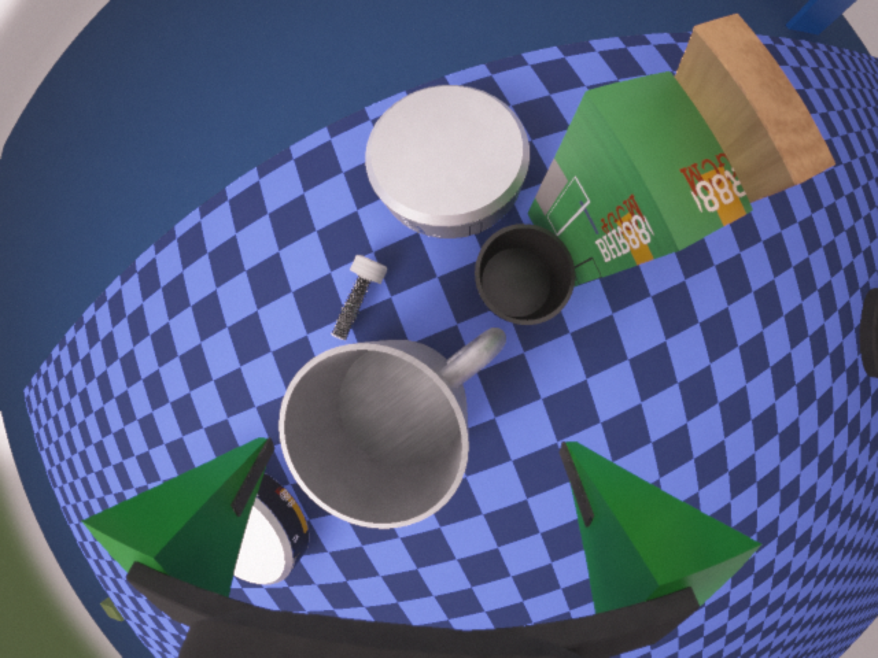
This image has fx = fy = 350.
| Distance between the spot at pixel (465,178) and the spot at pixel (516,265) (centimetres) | 5.5 |
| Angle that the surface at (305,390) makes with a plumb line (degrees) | 1 |
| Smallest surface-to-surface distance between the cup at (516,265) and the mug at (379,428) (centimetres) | 0.4 |
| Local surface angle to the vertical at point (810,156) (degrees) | 71 |
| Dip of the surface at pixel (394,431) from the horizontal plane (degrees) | 0 |
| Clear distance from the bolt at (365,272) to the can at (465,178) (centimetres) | 2.6 |
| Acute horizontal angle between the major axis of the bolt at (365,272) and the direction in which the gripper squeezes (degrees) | 64 |
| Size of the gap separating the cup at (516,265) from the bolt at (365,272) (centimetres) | 4.9 |
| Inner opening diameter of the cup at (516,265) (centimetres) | 4.2 |
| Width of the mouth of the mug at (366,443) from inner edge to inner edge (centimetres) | 7.6 |
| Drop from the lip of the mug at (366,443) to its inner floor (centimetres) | 6.3 |
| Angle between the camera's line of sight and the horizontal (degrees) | 84 |
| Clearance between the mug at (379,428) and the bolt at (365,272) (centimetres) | 0.9 |
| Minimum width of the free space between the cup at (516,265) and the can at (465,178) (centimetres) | 1.1 |
